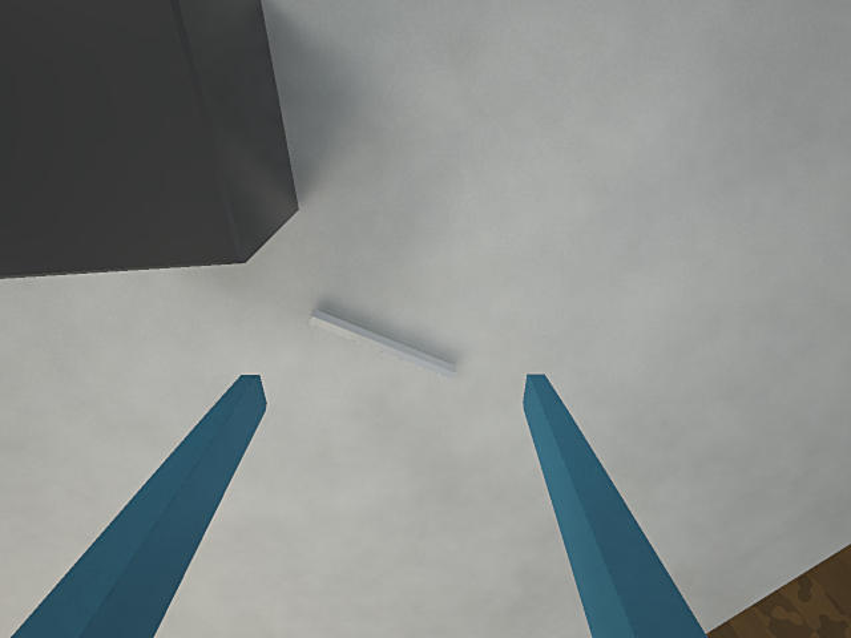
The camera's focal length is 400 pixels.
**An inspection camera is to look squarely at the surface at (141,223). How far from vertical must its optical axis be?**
0 deg

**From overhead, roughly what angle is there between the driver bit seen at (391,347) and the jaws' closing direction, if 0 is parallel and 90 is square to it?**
28 deg

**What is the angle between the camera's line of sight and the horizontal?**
63 deg

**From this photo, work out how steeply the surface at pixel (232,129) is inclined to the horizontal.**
90 deg

